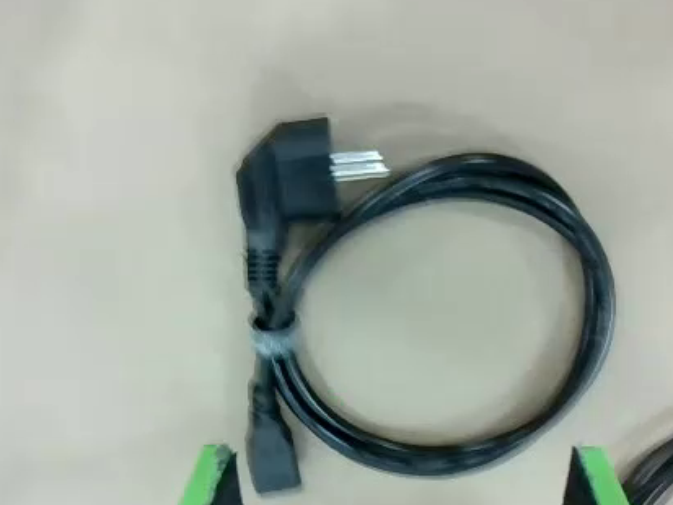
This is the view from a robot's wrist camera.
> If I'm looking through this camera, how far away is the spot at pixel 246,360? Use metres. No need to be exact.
0.25 metres
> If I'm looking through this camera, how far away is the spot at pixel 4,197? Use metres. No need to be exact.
0.22 metres
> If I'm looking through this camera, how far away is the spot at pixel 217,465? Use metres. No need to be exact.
0.13 metres
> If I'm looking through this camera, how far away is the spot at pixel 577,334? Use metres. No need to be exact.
0.25 metres
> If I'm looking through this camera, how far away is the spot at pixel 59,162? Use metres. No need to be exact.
0.22 metres
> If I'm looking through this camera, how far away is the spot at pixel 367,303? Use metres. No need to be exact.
0.24 metres
